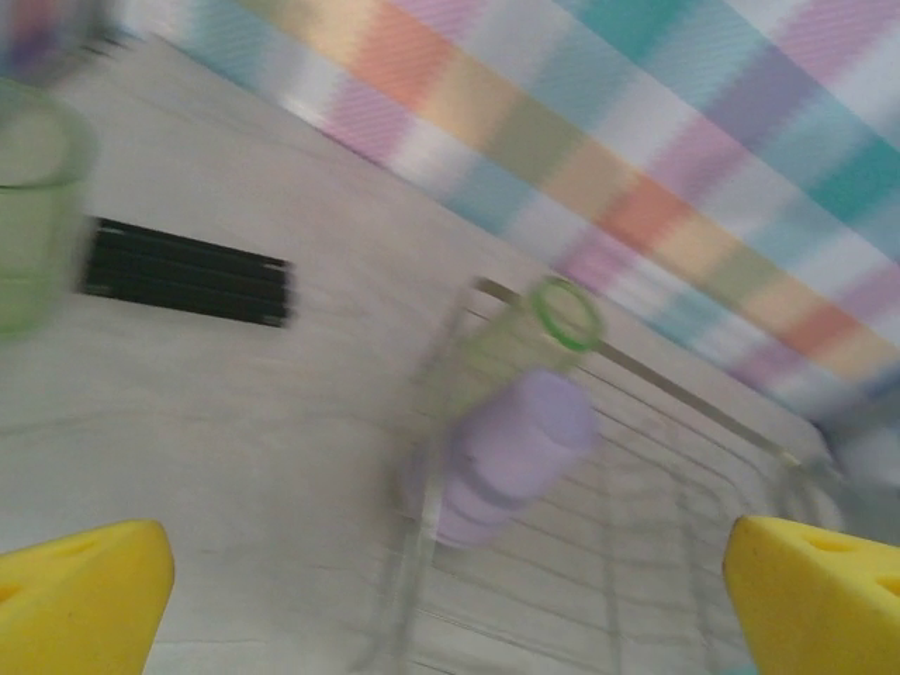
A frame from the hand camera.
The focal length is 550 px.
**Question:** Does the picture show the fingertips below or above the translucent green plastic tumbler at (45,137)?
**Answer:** Below

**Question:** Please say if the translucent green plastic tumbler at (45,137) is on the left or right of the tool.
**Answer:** Left

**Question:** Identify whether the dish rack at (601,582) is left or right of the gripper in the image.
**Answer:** Right

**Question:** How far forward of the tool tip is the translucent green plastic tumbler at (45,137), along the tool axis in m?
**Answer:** 0.221 m

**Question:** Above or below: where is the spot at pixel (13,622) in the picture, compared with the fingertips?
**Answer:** Below

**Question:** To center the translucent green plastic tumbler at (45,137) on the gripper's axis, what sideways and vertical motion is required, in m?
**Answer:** 0.197 m left, 0.044 m up

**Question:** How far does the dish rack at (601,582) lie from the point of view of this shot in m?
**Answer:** 0.475 m

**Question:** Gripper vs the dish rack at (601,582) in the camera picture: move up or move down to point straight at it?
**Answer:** Down

